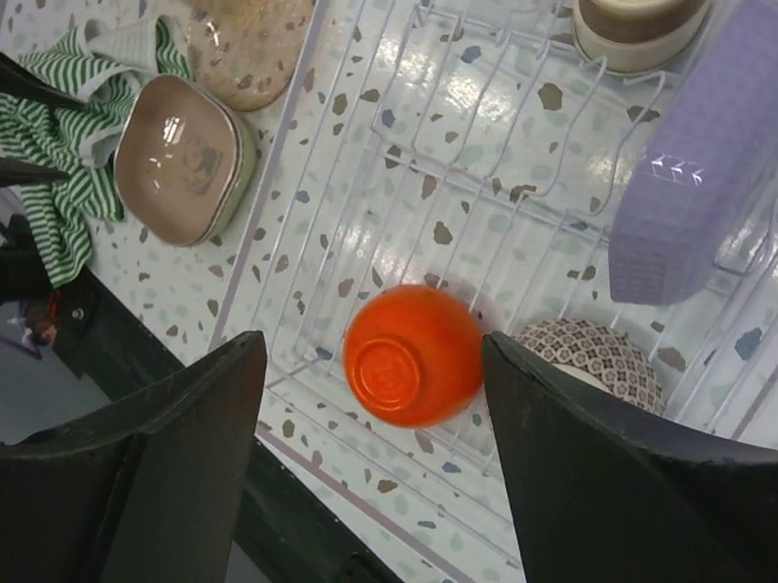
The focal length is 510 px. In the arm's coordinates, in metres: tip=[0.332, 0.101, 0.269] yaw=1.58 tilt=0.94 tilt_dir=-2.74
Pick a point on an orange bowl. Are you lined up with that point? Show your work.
Orange bowl: at (412, 341)
Where the gripper would land if it went straight down: (532, 295)
Error right in the picture ≈ -0.064 m
Error up in the picture ≈ -0.029 m
Picture right, in the arm's axes = (cos(yaw), sin(yaw)) = (cos(1.58), sin(1.58)) = (-0.009, 1.000)
Picture up, in the arm's axes = (-sin(yaw), cos(yaw)) = (-1.000, -0.009)
Move = error right * picture right + error up * picture up = -0.064 * (-0.009, 1.000) + (-0.029) * (-1.000, -0.009) = (0.030, -0.064) m
New position = tip + move = (0.332, 0.101) + (0.030, -0.064) = (0.362, 0.037) m
Distance to move = sqrt(0.030^2 + (-0.064)^2) = 0.071 m
Lined up (within 0.02 m)? 0.071 >= 0.02, so no
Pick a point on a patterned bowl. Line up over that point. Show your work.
Patterned bowl: at (576, 345)
Where the gripper would land if it went straight down: (532, 295)
Error right in the picture ≈ 0.037 m
Error up in the picture ≈ -0.027 m
Picture right, in the arm's axes = (cos(yaw), sin(yaw)) = (cos(1.58), sin(1.58)) = (-0.009, 1.000)
Picture up, in the arm's axes = (-sin(yaw), cos(yaw)) = (-1.000, -0.009)
Move = error right * picture right + error up * picture up = 0.037 * (-0.009, 1.000) + (-0.027) * (-1.000, -0.009) = (0.027, 0.037) m
New position = tip + move = (0.332, 0.101) + (0.027, 0.037) = (0.359, 0.138) m
Distance to move = sqrt(0.027^2 + 0.037^2) = 0.046 m
Already lined up (within 0.02 m)? 0.046 >= 0.02, so no
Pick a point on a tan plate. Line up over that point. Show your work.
Tan plate: at (250, 23)
Where the gripper would land if it went straight down: (532, 295)
Error right in the picture ≈ -0.262 m
Error up in the picture ≈ 0.251 m
Picture right, in the arm's axes = (cos(yaw), sin(yaw)) = (cos(1.58), sin(1.58)) = (-0.009, 1.000)
Picture up, in the arm's axes = (-sin(yaw), cos(yaw)) = (-1.000, -0.009)
Move = error right * picture right + error up * picture up = -0.262 * (-0.009, 1.000) + 0.251 * (-1.000, -0.009) = (-0.249, -0.264) m
New position = tip + move = (0.332, 0.101) + (-0.249, -0.264) = (0.083, -0.163) m
Distance to move = sqrt((-0.249)^2 + (-0.264)^2) = 0.363 m
Already lined up (within 0.02 m)? 0.363 >= 0.02, so no
